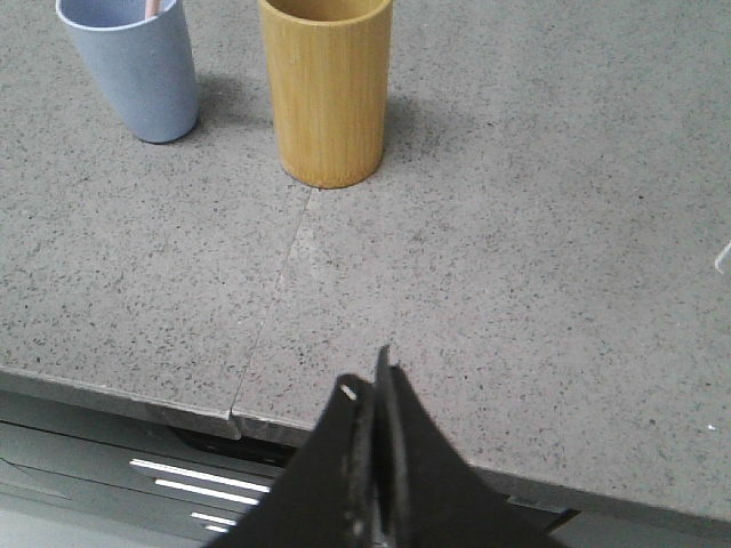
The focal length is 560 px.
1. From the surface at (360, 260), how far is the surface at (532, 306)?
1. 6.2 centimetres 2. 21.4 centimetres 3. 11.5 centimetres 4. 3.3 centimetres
3
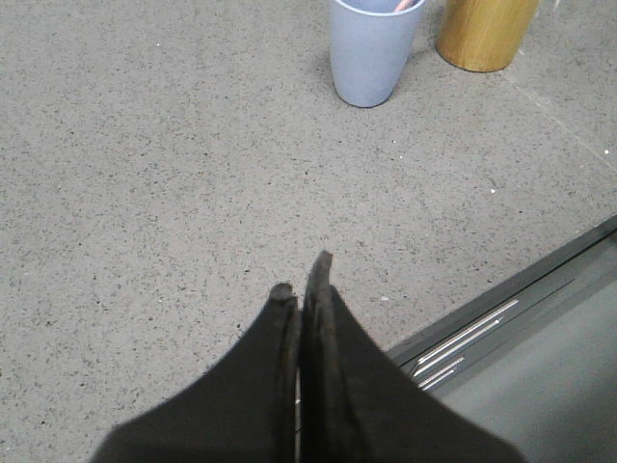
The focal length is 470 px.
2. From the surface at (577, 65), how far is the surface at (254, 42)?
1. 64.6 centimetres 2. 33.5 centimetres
2
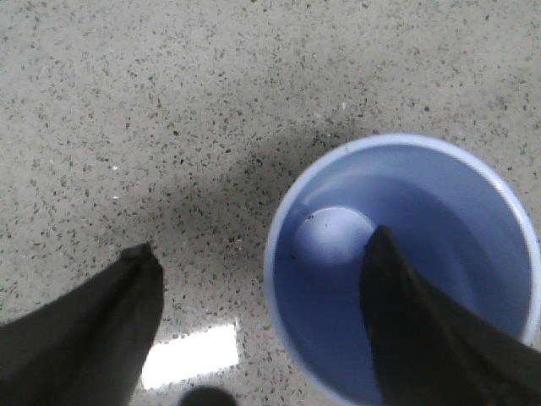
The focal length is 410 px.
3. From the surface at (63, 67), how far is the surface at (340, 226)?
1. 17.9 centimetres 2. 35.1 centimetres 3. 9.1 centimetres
1
